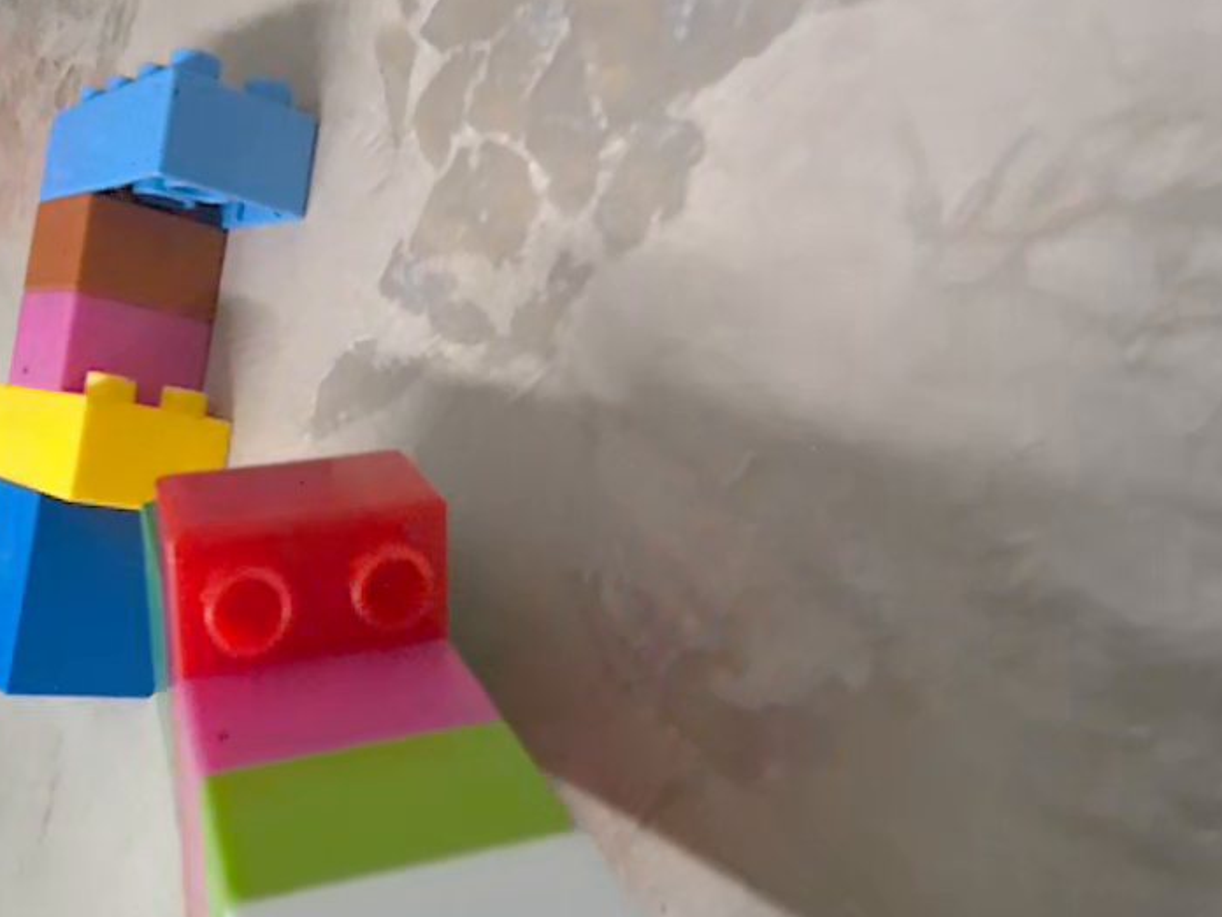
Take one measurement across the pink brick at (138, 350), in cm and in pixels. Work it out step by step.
Actual size ≈ 4.0 cm
Edge pixels: (16, 335), (208, 359)
Size in the image = √((208 - 16)² + (359 - 335)²) = 193 px
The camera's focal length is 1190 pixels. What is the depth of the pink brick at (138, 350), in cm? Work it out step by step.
Distance from the camera = focal length × actual size / size in the image = 1190 × 4.0 / 193 = 24.7 cm
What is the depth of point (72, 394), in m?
0.233
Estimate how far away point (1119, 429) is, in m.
0.112
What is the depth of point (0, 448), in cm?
26.1
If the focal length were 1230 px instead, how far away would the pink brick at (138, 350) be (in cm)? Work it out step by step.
Distance from the camera = focal length × actual size / size in the image = 1230 × 4.0 / 193 = 25.5 cm
